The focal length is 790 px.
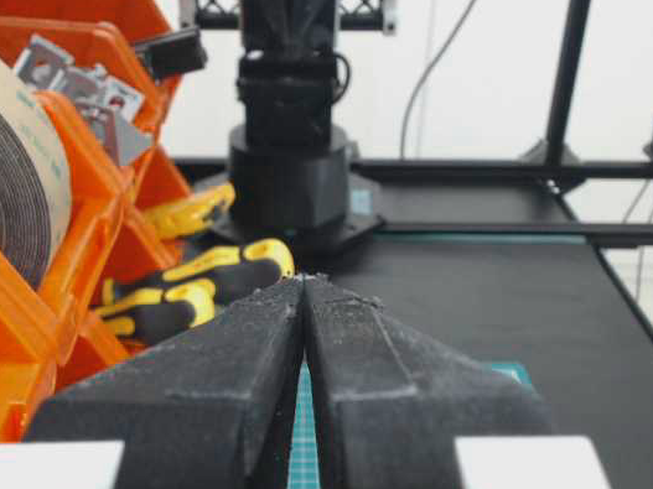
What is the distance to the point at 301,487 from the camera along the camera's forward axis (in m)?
0.504

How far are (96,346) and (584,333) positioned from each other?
49.4 centimetres

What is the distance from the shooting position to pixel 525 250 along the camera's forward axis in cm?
83.5

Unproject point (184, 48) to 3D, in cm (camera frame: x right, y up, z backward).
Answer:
(-7.9, 10.9, -43.9)

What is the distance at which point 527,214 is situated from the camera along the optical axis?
0.941 meters

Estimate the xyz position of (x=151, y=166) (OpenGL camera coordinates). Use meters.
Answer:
(-0.114, 0.051, -0.515)

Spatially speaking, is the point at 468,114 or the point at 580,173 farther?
the point at 468,114

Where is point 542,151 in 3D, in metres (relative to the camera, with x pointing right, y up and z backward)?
(0.293, 0.126, -1.076)

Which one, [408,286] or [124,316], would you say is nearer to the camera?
[124,316]

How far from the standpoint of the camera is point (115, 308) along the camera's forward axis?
14.95 inches

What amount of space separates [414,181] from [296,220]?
0.847ft

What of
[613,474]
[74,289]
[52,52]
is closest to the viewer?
[74,289]

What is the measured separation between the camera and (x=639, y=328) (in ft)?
2.338

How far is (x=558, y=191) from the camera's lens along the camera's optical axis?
101.9 centimetres

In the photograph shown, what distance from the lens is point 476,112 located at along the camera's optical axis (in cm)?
193.6

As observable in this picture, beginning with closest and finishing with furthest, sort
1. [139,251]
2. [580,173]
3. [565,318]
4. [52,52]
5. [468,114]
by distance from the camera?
1. [52,52]
2. [139,251]
3. [565,318]
4. [580,173]
5. [468,114]

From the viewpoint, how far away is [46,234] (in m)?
0.245

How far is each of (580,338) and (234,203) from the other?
0.375 m

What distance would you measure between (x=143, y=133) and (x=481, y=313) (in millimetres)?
452

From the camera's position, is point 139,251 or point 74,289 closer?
point 74,289

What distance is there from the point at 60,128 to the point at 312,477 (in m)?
0.311

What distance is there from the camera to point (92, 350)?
0.330 meters
